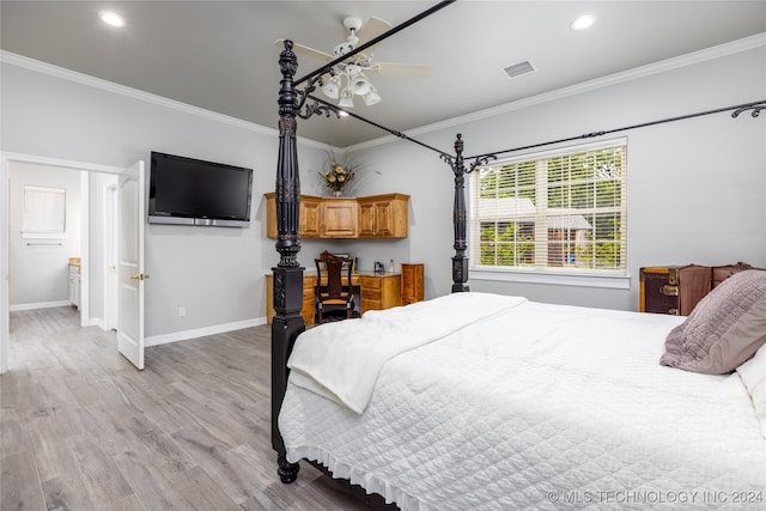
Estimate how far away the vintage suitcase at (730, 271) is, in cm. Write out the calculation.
Edge pixels: (711, 286), (752, 266)
Real size ≈ 36.0 cm
Apparent size = √((752 - 711)² + (286 - 266)²) = 46 px
Focal length ≈ 350 px
Depth = focal length · real size / apparent size = 350 · 36.0 / 46 = 273.9 cm
